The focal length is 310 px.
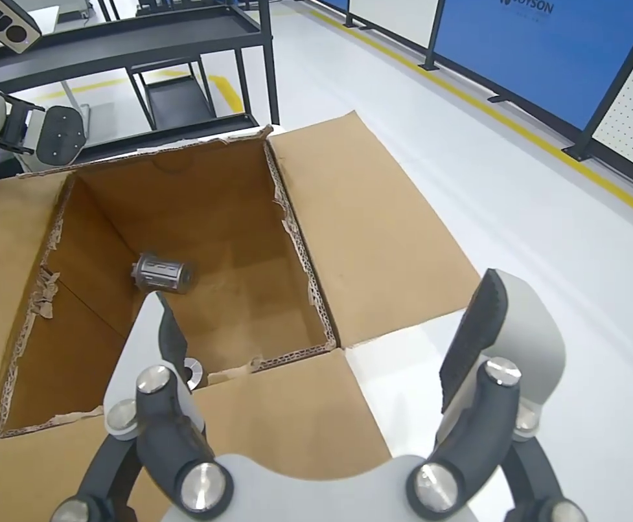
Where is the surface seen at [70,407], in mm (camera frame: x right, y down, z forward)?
(-213, 128, 270)

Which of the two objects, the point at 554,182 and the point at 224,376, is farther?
the point at 554,182

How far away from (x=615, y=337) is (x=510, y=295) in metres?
1.393

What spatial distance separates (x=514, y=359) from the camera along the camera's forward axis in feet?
0.235

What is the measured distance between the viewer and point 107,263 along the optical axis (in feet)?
1.304

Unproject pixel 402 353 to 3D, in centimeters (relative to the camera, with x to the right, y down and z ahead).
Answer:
(10.2, 11.7, 36.9)

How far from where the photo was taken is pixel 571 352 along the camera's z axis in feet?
3.201

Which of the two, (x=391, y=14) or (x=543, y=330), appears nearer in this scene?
(x=543, y=330)

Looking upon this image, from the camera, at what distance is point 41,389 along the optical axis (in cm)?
24.4

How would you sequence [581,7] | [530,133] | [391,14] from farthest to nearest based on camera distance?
[391,14] > [530,133] > [581,7]

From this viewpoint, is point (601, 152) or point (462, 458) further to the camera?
point (601, 152)

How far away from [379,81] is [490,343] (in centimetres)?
266.7

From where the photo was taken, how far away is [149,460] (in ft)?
0.214

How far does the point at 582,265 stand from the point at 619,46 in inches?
47.97

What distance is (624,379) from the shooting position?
90.7 centimetres

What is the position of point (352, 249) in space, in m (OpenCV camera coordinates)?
(0.029, -0.006, 0.262)

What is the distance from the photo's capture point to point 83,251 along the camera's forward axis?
35.3 centimetres

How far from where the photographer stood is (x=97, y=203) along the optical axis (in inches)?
16.05

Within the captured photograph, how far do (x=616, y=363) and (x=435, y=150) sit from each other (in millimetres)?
1294

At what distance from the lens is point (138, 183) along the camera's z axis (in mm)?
405

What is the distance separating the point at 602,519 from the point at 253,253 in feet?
3.572

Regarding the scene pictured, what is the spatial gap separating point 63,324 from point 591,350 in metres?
1.383

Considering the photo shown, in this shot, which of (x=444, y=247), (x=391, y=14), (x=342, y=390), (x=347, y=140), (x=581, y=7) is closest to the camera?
(x=342, y=390)
